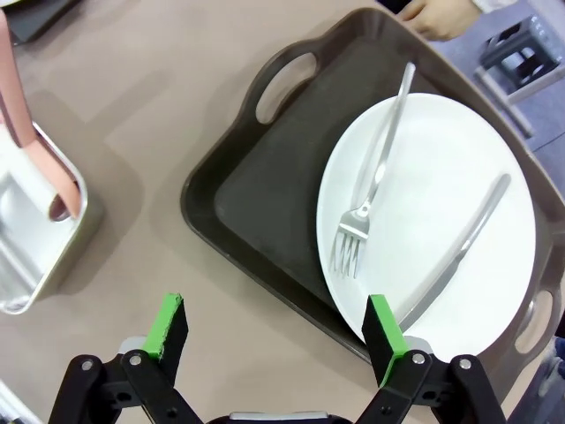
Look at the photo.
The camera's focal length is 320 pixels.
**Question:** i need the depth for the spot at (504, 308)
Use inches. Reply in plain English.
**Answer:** The range from the camera to the spot at (504, 308) is 10.8 in.

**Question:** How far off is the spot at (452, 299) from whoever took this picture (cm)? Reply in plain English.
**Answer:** Looking through the camera, the spot at (452, 299) is about 27.3 cm away.

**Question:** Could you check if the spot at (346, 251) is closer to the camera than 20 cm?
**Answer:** No

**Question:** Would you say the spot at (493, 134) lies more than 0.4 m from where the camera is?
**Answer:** No

